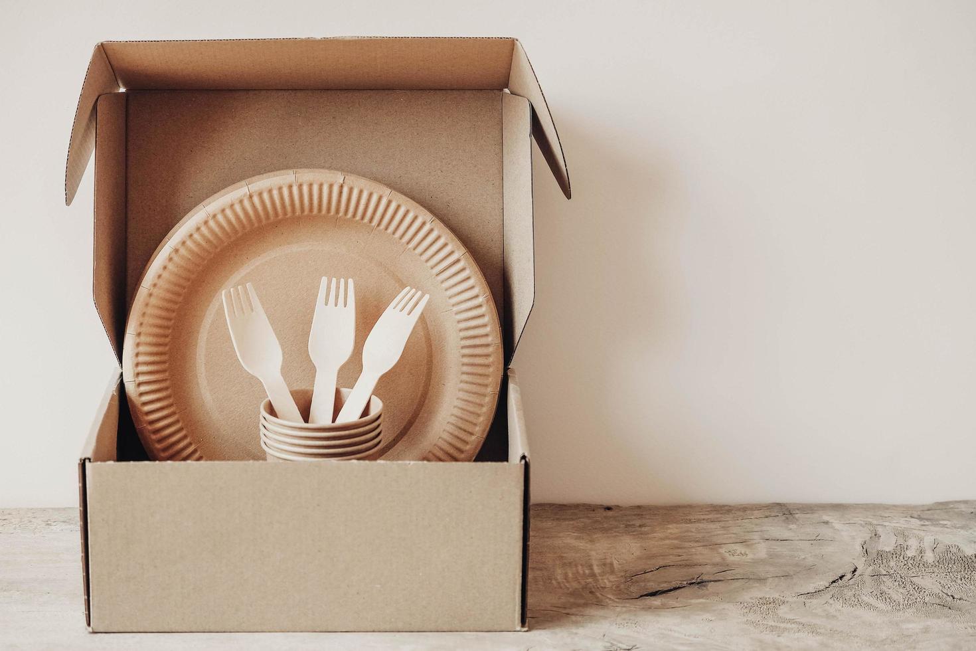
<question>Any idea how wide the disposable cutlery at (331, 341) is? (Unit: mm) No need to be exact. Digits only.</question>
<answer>27</answer>
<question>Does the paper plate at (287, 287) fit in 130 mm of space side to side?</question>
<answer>No</answer>
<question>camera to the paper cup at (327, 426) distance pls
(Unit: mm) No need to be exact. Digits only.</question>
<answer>567</answer>
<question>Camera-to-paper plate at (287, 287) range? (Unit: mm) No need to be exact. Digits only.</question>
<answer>657</answer>
